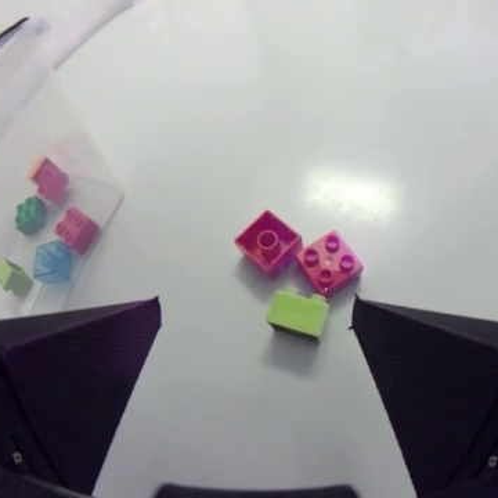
If I pad the canvas so the studs-up red brick located at 328,262 ends up centred, which side needs the extra padding, right or left?
right

Stitching this image onto the right end of a panorama, would the studs-up red brick located at 328,262 sit nearer the stitch line than the far edge?
no

